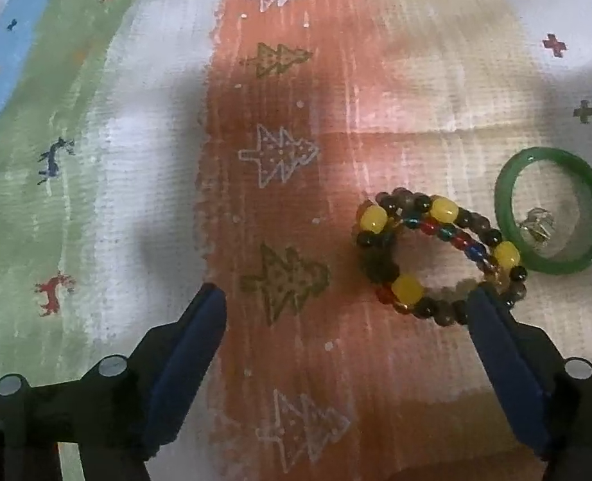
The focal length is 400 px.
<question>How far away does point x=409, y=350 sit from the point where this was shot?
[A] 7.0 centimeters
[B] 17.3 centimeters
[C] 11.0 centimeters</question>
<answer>[B] 17.3 centimeters</answer>
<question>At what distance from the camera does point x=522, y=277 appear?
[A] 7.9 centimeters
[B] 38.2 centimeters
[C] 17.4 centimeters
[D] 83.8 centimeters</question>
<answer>[C] 17.4 centimeters</answer>
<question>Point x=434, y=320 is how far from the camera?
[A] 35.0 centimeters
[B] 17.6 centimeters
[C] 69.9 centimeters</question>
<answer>[B] 17.6 centimeters</answer>
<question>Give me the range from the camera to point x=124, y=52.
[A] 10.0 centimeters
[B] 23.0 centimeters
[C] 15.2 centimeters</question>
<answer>[B] 23.0 centimeters</answer>
